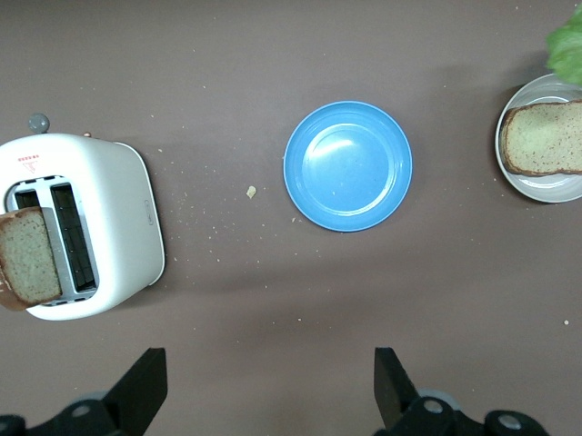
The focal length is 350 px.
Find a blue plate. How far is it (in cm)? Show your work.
Position in the image: (348, 156)
Endpoints: (348, 101), (348, 231)
Span in pixels = 231 - 101 = 130 px
Real span ≈ 20.0 cm
Depth = focal length · real span / span in pixels = 350 · 20.0 / 130 = 53.8 cm
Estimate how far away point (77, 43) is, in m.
0.54
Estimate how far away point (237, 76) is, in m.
0.55
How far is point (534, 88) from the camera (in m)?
0.55
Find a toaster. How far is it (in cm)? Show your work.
Position in the image: (89, 185)
Endpoints: (60, 133), (102, 312)
Span in pixels = √((102 - 60)² + (312 - 133)²) = 184 px
Real span ≈ 21.4 cm
Depth = focal length · real span / span in pixels = 350 · 21.4 / 184 = 40.7 cm
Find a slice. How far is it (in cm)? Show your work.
Position in the image: (29, 279)
Endpoints: (10, 212), (32, 305)
Span in pixels = √((32 - 10)² + (305 - 212)²) = 96 px
Real span ≈ 10.1 cm
Depth = focal length · real span / span in pixels = 350 · 10.1 / 96 = 36.8 cm
